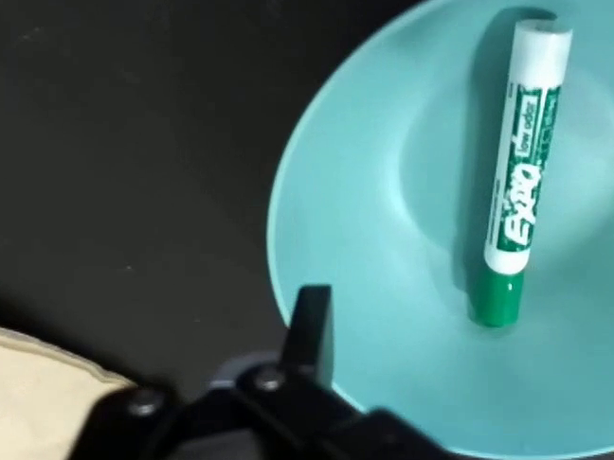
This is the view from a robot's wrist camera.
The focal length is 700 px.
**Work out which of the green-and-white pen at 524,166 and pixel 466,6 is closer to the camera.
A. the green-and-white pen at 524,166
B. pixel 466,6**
B

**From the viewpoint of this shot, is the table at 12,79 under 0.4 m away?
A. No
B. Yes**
B

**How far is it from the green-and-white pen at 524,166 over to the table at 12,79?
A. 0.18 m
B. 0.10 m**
A

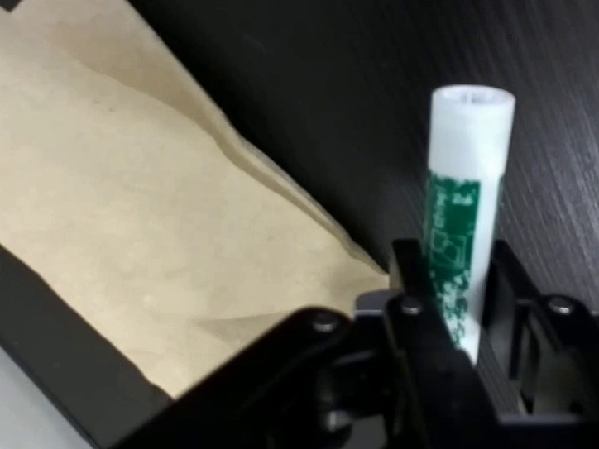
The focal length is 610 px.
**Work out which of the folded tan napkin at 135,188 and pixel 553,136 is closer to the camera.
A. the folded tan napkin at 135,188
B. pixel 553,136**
B

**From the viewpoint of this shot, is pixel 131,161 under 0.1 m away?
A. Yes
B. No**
B

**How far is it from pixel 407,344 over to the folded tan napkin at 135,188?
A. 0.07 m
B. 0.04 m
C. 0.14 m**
C

